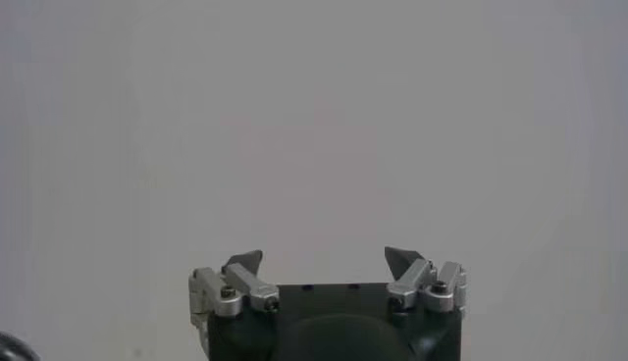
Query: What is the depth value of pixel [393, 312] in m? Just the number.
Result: 0.147
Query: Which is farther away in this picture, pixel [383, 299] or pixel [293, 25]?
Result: pixel [293, 25]
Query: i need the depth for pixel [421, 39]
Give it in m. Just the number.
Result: 0.433
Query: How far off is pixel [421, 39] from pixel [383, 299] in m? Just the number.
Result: 0.391
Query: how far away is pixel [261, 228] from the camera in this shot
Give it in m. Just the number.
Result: 0.431
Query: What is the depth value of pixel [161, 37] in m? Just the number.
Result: 0.448
